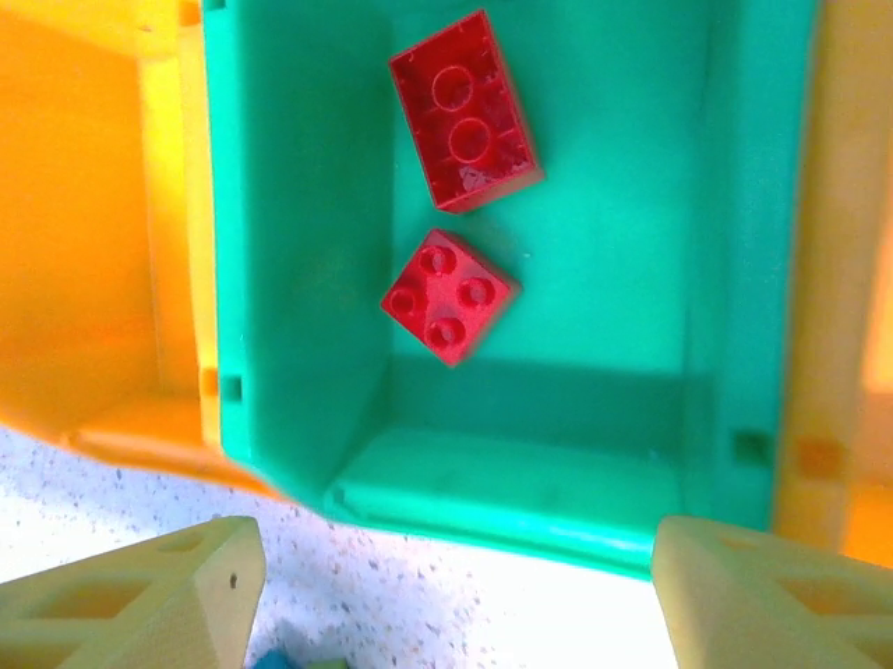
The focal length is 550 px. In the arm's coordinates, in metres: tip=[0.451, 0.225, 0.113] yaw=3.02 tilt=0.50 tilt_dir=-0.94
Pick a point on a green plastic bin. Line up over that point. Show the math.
Green plastic bin: at (616, 407)
Spot straight below the gripper: (557, 416)
Offset right in the picture ~ 0.019 m
Offset up in the picture ~ 0.003 m
Picture right, in the arm's axes = (cos(yaw), sin(yaw)) = (cos(3.02), sin(3.02)) = (-0.993, 0.121)
Picture up, in the arm's axes = (-sin(yaw), cos(yaw)) = (-0.121, -0.993)
Move = offset right * picture right + offset up * picture up = 0.019 * (-0.993, 0.121) + 0.003 * (-0.121, -0.993) = (-0.019, -0.001) m
Goal = tip + move = (0.451, 0.225) + (-0.019, -0.001) = (0.432, 0.224) m
Length of the move = sqrt((-0.019)**2 + (-0.001)**2) = 0.019 m
Lined up to begin with (within 0.02 m)? 0.019 < 0.02, so yes
